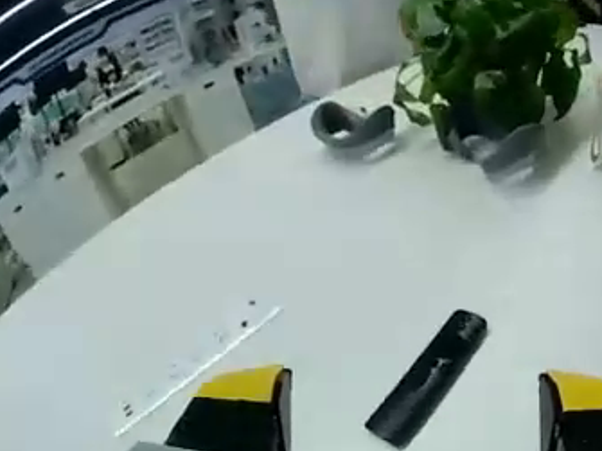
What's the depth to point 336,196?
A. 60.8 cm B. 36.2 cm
A.
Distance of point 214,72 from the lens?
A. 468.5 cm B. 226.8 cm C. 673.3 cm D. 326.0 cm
B.
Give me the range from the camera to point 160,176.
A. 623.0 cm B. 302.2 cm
B.
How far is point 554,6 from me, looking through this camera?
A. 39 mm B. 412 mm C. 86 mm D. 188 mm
B.
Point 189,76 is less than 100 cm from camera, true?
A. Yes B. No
B.
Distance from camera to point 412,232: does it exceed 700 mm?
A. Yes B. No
B.
